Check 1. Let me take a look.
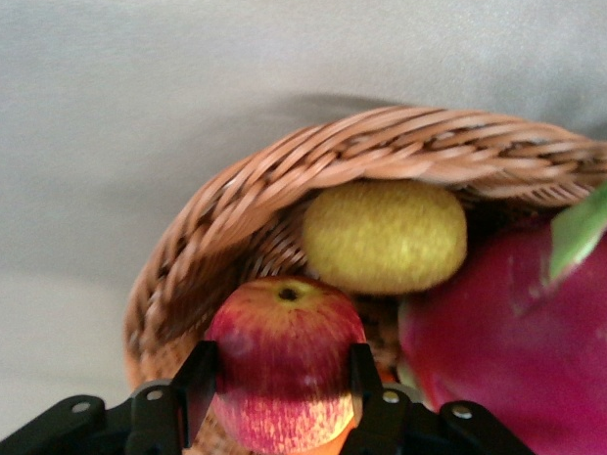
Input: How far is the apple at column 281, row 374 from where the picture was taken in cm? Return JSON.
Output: {"value_cm": 14}
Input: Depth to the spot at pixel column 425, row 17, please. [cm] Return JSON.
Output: {"value_cm": 16}
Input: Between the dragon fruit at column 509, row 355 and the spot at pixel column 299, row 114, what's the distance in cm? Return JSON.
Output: {"value_cm": 13}
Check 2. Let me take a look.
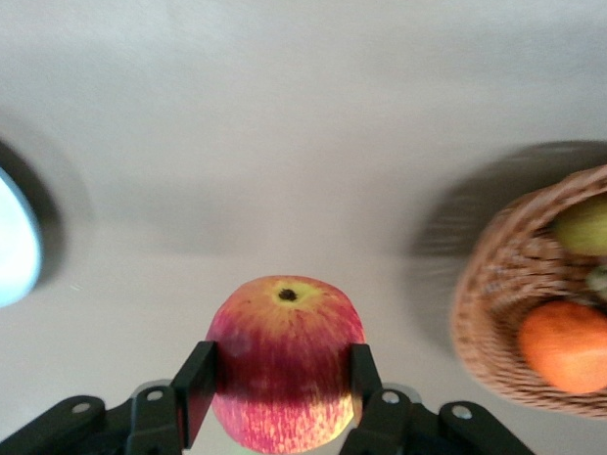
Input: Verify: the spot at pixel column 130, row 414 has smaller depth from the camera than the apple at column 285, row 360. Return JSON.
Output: {"value": true}
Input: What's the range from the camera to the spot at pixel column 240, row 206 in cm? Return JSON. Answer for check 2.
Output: {"value_cm": 35}
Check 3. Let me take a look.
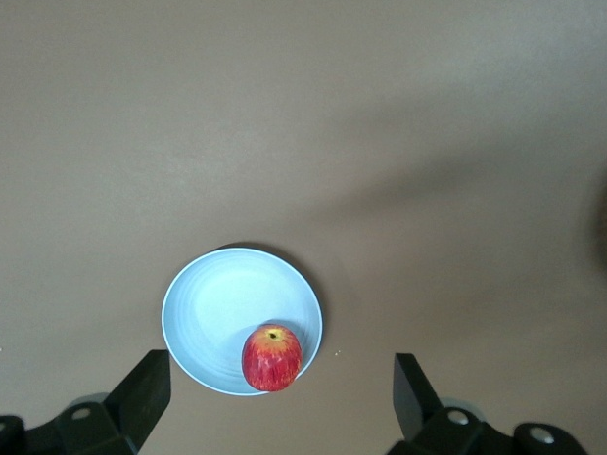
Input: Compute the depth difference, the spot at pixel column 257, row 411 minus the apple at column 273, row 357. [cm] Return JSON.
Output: {"value_cm": 9}
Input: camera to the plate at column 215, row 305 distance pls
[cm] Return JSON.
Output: {"value_cm": 48}
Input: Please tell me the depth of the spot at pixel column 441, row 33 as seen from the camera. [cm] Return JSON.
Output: {"value_cm": 41}
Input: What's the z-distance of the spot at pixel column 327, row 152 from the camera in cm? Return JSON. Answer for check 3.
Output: {"value_cm": 44}
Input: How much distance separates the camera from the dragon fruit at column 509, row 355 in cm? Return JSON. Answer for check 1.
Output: {"value_cm": 13}
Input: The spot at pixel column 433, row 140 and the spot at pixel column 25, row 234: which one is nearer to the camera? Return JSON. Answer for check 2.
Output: {"value": "spot at pixel column 433, row 140"}
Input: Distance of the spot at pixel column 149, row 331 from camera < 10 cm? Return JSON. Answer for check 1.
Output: {"value": false}
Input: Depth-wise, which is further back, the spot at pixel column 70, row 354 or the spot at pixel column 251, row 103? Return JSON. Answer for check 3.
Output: {"value": "spot at pixel column 70, row 354"}
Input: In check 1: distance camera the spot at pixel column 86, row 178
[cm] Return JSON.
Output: {"value_cm": 20}
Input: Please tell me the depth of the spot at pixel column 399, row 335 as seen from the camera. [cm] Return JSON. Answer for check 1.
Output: {"value_cm": 17}
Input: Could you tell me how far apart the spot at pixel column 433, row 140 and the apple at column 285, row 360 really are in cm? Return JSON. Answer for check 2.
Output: {"value_cm": 23}
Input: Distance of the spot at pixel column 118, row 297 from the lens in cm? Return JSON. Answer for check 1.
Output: {"value_cm": 23}
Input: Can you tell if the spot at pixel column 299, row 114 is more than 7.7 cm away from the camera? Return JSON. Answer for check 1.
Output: {"value": true}
